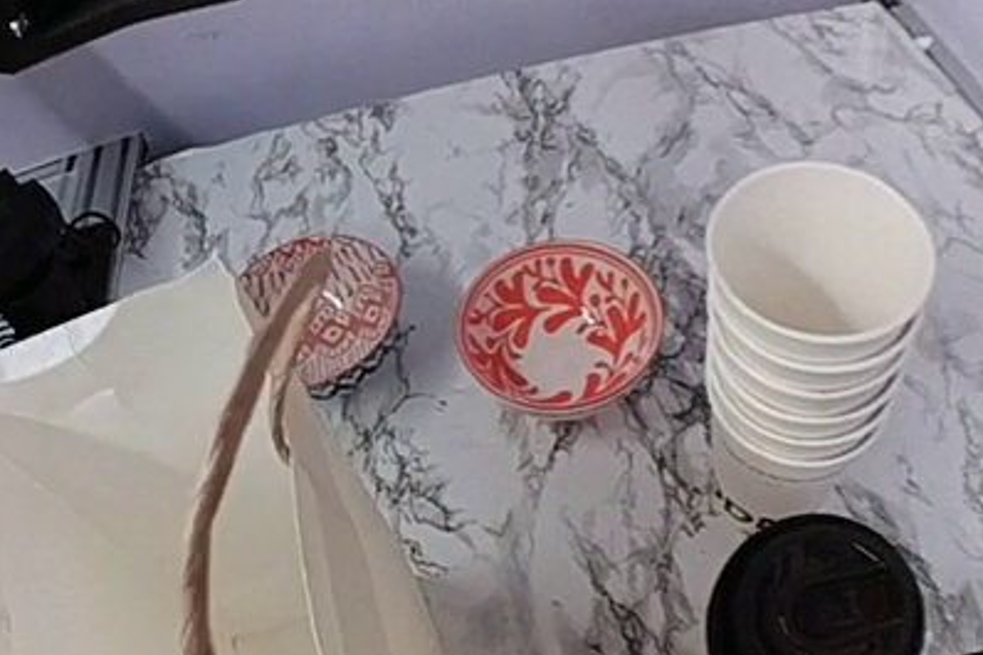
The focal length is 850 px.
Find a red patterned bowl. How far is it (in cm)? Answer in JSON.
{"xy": [561, 322], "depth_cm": 51.0}
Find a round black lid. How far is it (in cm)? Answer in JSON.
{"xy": [813, 614], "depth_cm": 27.7}
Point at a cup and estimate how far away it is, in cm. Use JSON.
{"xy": [818, 248], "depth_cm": 32.9}
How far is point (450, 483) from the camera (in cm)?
48.0
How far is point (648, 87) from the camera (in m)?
0.65
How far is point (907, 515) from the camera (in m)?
0.40
